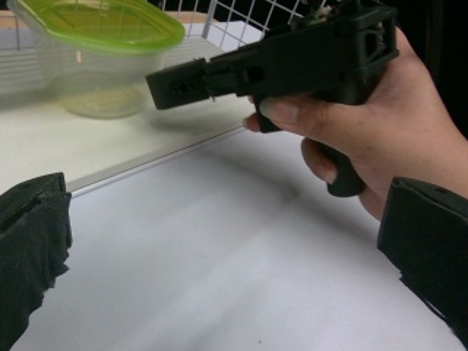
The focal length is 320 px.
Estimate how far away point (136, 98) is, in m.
0.230
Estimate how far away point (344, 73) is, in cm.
14.8
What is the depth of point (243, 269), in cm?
18.3
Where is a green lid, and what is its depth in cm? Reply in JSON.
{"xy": [125, 27], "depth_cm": 23.8}
